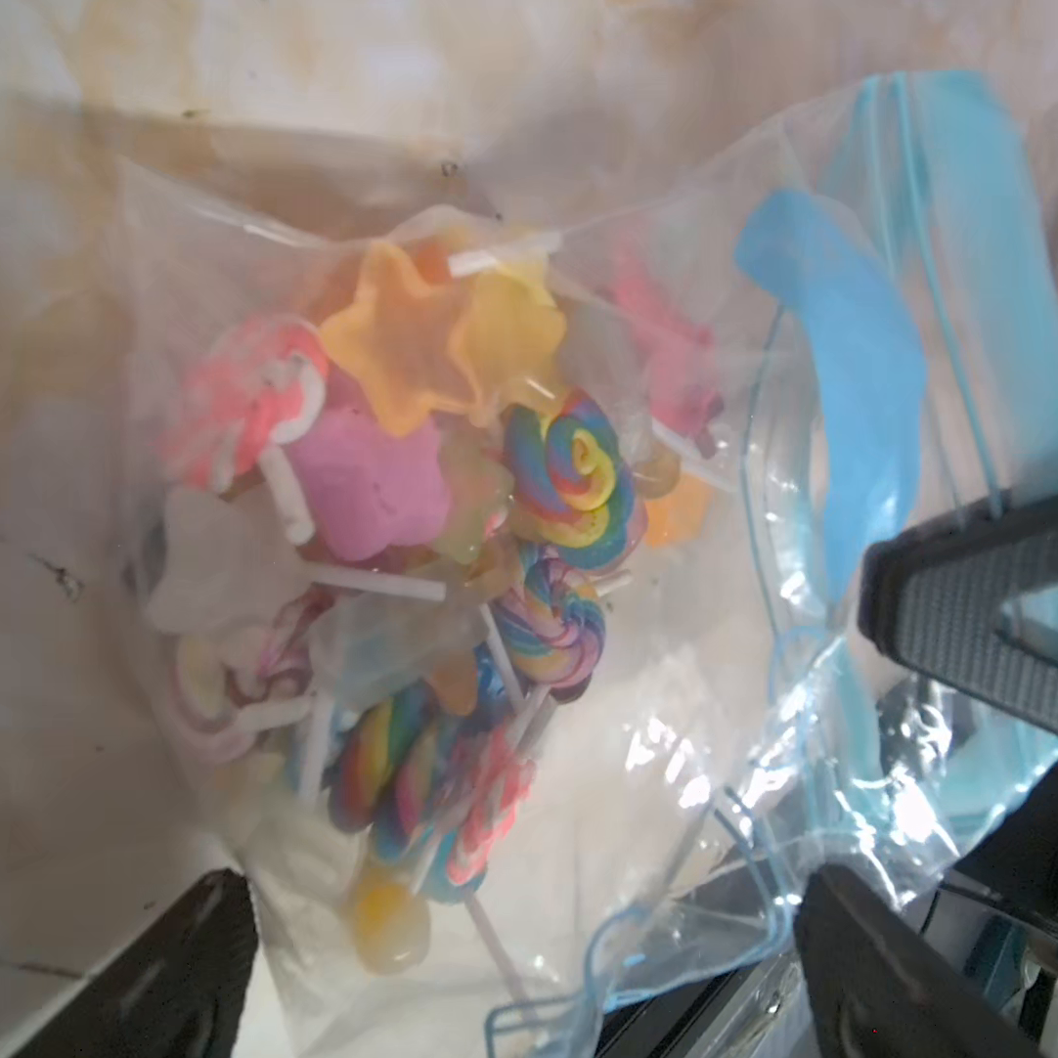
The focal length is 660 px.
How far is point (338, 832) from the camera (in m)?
0.094
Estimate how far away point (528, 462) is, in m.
0.105
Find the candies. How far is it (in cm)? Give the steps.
Location: (385, 486)
Opposite edges: (297, 478), (440, 443)
Size in the image = √((440 - 297)² + (478 - 443)²) = 147 px
Actual size ≈ 2.1 cm
Depth = focal length · actual size / size in the image = 660 · 2.1 / 147 = 9.4 cm
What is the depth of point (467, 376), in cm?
10.0
